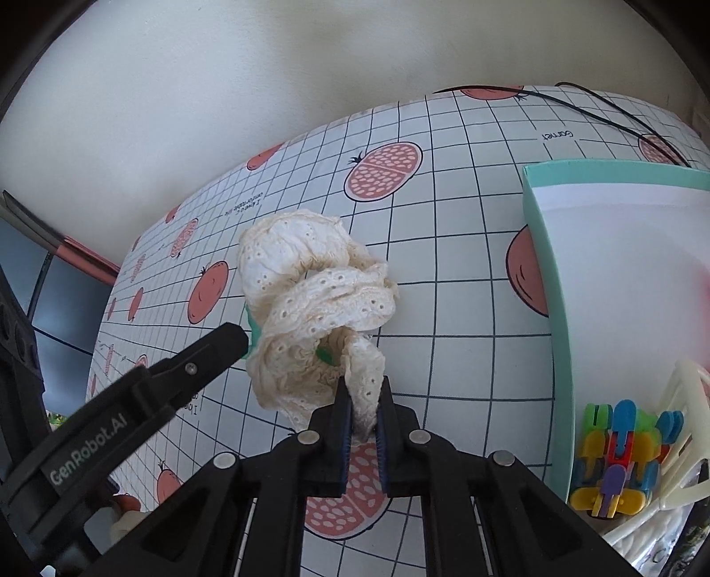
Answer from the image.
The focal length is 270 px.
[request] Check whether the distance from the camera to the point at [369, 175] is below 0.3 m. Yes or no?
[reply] yes
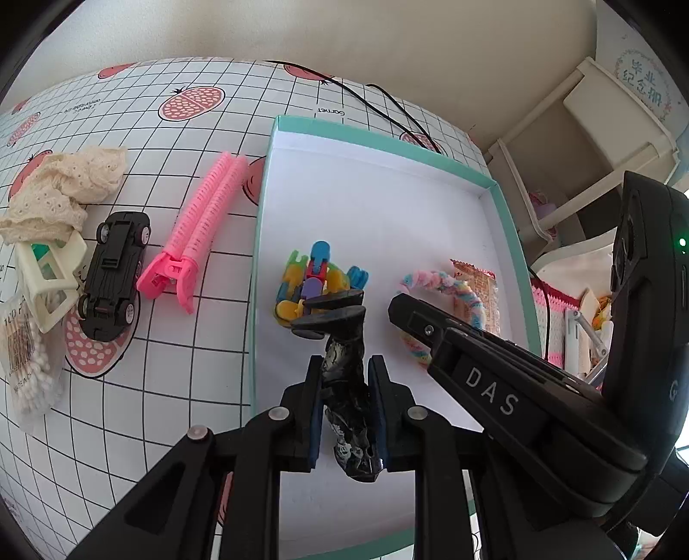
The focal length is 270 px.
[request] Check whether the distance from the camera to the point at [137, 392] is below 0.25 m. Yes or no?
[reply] yes
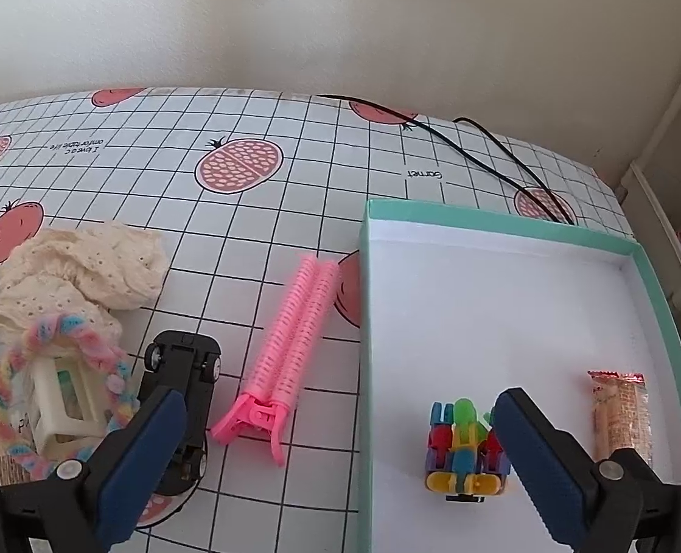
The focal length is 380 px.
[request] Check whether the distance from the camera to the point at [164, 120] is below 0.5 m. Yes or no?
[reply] yes
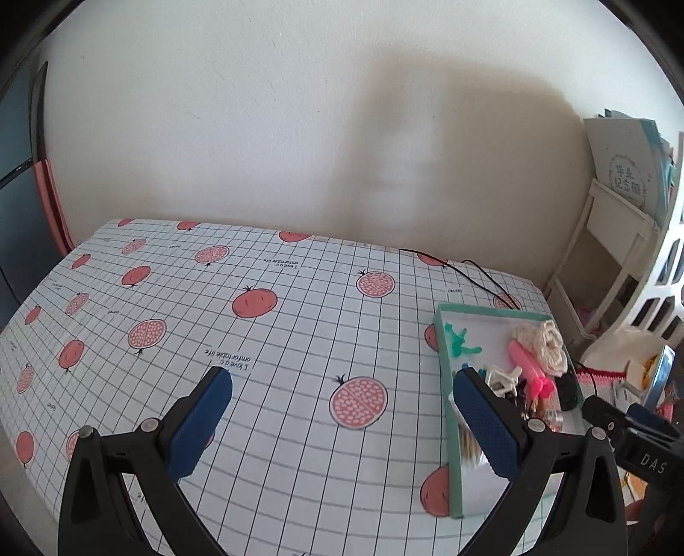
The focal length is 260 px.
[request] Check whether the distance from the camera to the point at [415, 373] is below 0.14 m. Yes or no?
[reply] no
